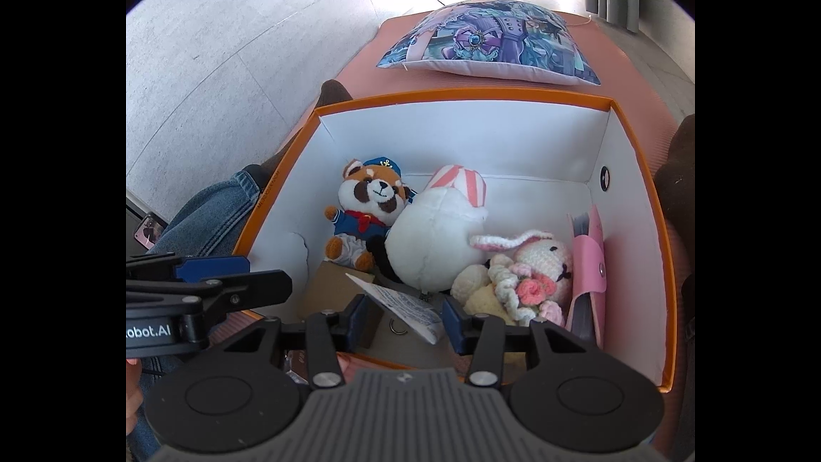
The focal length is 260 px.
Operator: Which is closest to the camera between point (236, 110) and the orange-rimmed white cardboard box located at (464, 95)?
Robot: Pretty sure it's the orange-rimmed white cardboard box located at (464, 95).
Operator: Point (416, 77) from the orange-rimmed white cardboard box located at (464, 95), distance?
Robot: 317 mm or so.
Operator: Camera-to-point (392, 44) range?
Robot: About 593 mm.
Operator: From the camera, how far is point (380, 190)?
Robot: About 249 mm from the camera.
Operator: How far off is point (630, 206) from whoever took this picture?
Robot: Its depth is about 144 mm.
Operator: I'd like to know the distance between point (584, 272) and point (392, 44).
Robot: Close to 736 mm.
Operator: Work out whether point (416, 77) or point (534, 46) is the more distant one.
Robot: Point (416, 77), it's more distant.
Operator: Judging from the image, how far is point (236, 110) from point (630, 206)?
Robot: I'd say 556 mm.
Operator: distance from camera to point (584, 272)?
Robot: Roughly 143 mm.
